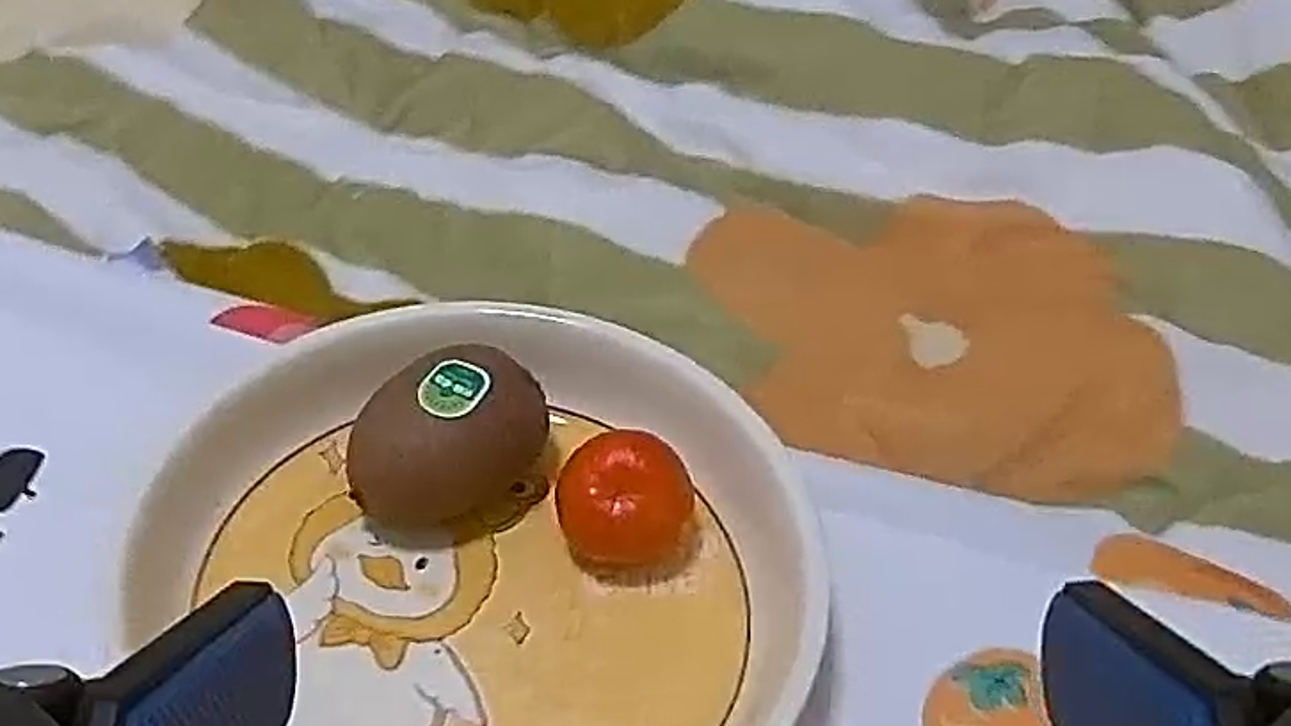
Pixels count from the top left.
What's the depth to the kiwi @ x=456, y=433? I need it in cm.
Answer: roughly 37.0 cm
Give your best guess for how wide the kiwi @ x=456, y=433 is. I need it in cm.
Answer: roughly 6.2 cm
